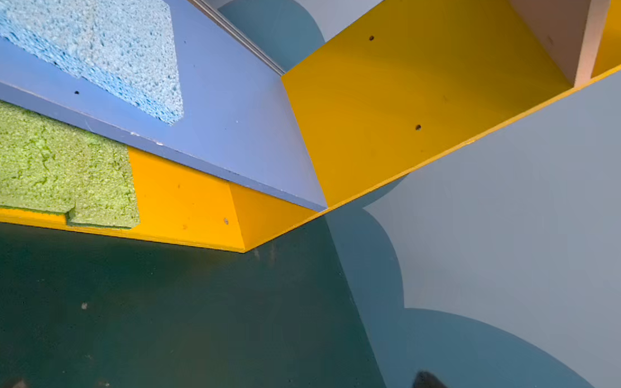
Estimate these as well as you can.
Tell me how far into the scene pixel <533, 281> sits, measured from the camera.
around 77.6 cm
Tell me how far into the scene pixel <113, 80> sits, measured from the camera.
around 20.1 cm
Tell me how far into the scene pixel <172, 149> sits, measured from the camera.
around 24.7 cm
